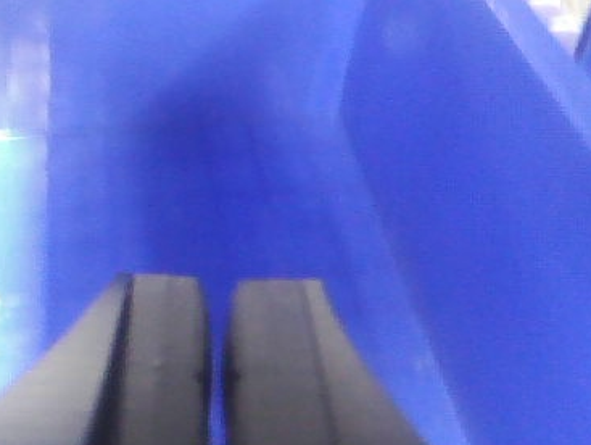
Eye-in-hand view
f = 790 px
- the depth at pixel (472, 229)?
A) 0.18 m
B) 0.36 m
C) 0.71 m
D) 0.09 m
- B
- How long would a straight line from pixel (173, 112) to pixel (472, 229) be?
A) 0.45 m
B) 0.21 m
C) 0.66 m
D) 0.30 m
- B
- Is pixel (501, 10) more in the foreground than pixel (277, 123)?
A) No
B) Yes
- B
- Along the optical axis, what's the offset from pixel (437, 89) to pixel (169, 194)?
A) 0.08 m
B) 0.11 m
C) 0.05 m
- A
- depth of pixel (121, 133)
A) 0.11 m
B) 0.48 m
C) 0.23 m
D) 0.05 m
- B
